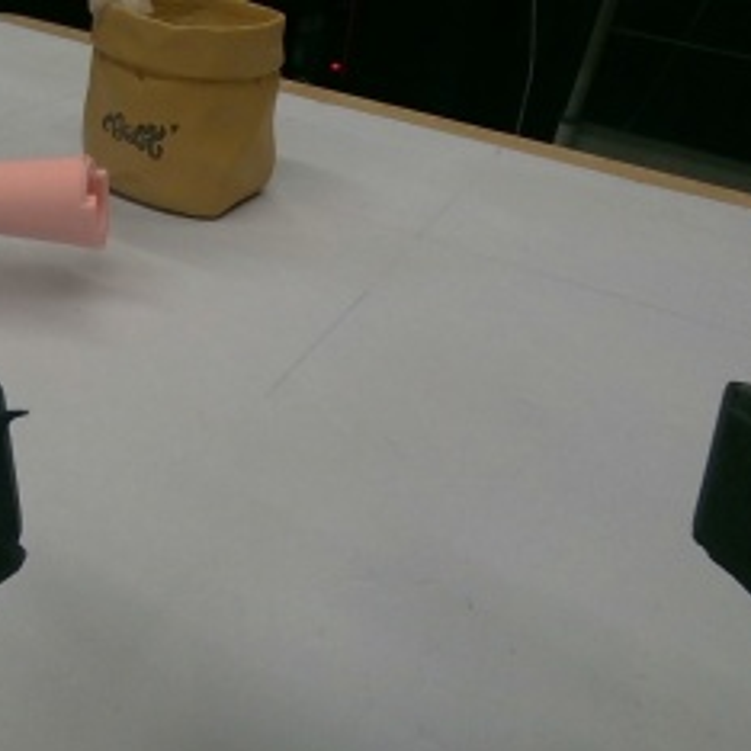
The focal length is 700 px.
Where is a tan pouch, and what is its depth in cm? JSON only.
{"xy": [178, 133], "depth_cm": 27.5}
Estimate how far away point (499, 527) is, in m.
0.177
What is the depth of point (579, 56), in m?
1.468
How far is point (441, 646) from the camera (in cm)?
14.9
